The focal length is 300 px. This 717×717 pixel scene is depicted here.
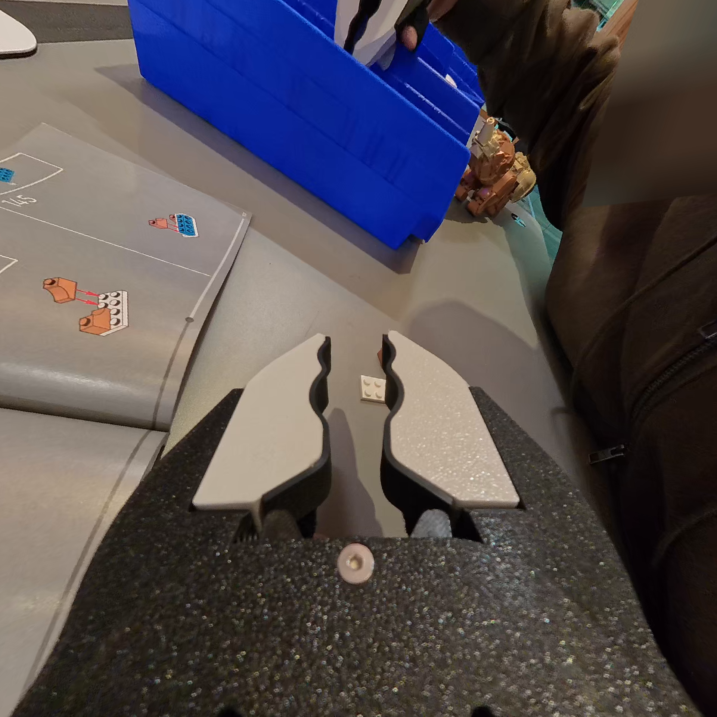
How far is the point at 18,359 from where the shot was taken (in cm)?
10.5

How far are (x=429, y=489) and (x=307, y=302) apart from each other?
170mm

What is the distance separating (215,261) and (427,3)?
13.10 inches

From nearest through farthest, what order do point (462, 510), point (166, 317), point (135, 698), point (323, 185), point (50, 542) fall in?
point (135, 698)
point (462, 510)
point (50, 542)
point (166, 317)
point (323, 185)

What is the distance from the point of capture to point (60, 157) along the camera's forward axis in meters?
0.18

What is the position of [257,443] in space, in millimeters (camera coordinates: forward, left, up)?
(76, 26, -21)

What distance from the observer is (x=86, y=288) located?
124 mm

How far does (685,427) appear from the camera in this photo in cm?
19.7

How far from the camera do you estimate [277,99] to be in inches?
9.20

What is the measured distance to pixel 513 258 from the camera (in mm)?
442

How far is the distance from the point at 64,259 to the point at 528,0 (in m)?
0.52

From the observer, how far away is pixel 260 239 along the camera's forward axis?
0.22 metres

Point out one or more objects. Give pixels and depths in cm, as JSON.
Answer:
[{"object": "table", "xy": [310, 279], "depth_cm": 22.6}]

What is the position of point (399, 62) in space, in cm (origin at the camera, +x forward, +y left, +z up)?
(34.4, -4.6, 33.9)

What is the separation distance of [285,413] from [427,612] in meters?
0.06

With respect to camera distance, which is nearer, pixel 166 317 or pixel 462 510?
pixel 462 510

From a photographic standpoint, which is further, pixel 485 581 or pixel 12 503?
pixel 12 503

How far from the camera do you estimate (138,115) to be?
0.765 ft
